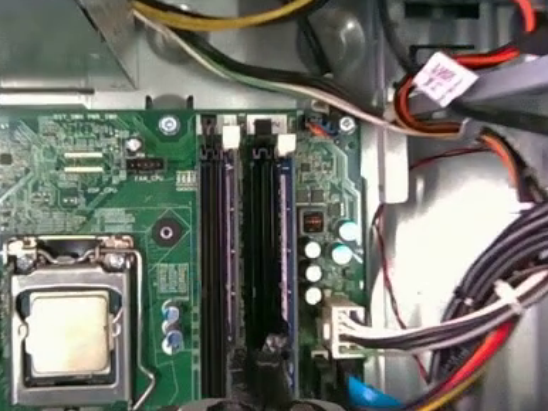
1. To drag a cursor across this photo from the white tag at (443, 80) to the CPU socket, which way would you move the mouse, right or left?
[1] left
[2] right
[1] left
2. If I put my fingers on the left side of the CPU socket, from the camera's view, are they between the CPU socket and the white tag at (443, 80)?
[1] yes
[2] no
[2] no
